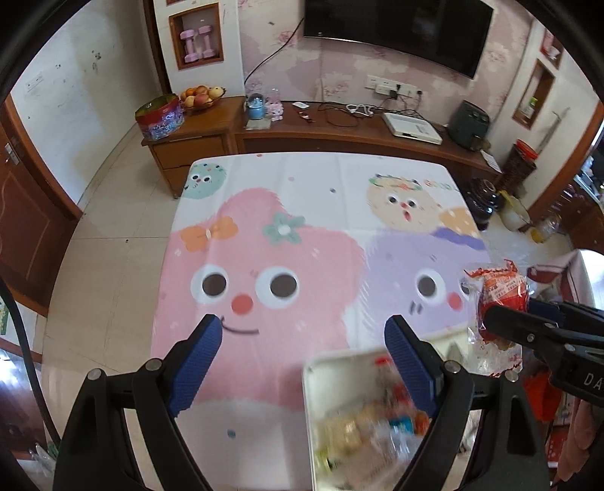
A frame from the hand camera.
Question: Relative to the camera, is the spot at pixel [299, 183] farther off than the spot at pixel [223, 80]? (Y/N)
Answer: N

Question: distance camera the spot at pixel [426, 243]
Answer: 15.8 in

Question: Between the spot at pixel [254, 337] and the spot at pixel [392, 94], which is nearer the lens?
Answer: the spot at pixel [254, 337]

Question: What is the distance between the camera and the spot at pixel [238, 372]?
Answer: 11.5 in

